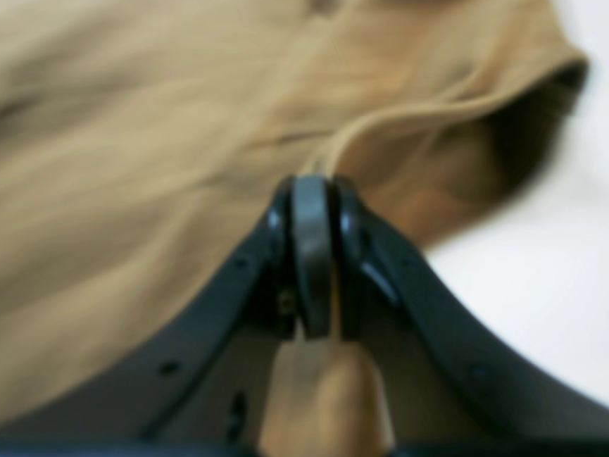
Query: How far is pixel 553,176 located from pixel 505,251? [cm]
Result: Approximately 3.8 centimeters.
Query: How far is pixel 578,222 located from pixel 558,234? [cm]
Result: Approximately 0.9 centimeters.
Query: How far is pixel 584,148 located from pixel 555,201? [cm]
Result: Approximately 2.7 centimeters.
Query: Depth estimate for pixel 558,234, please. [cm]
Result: Approximately 14.3 centimeters.
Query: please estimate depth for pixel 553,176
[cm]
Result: Approximately 14.8 centimeters.
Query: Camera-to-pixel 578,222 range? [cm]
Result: Approximately 14.4 centimeters.
